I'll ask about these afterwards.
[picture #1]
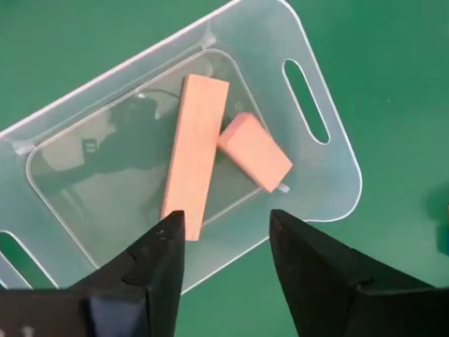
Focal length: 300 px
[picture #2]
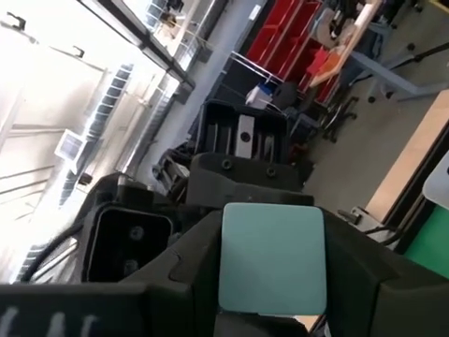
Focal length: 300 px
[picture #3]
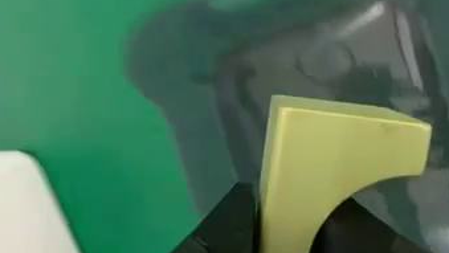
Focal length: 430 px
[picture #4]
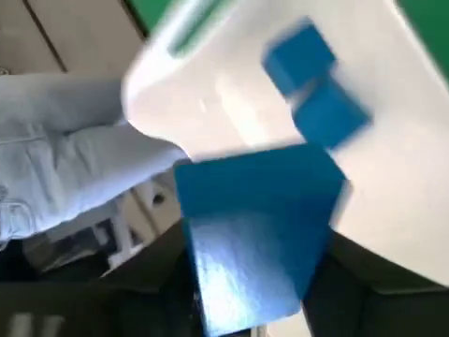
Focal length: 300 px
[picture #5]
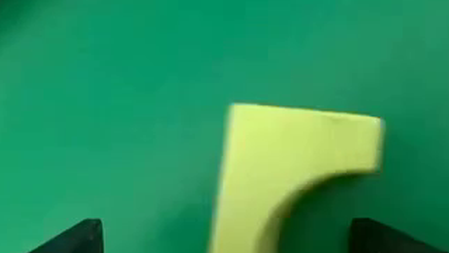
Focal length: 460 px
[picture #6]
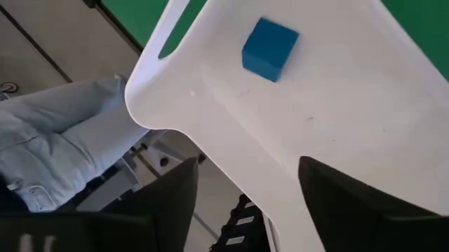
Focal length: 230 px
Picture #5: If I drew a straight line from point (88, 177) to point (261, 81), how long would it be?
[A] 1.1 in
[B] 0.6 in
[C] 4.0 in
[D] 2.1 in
D
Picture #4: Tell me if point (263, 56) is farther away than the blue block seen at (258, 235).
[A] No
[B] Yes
B
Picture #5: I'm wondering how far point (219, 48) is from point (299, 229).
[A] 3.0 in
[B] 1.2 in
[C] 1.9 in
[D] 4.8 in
C
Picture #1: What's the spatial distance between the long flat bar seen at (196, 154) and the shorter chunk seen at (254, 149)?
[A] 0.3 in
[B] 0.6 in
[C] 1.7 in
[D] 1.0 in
C
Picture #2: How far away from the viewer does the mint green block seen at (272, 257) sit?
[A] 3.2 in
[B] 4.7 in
A
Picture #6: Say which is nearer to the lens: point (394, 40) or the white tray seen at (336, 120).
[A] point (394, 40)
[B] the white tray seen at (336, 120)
A
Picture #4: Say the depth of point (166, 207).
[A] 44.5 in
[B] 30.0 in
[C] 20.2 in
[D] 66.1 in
D
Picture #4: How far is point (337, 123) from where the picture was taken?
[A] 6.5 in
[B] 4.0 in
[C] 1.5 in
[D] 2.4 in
A
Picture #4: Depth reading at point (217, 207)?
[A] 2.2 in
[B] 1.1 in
A
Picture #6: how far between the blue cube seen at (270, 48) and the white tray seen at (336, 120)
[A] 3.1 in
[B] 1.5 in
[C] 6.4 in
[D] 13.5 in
A
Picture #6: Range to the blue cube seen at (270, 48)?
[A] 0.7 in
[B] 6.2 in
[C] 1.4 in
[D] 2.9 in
B
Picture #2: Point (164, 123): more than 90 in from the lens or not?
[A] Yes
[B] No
A
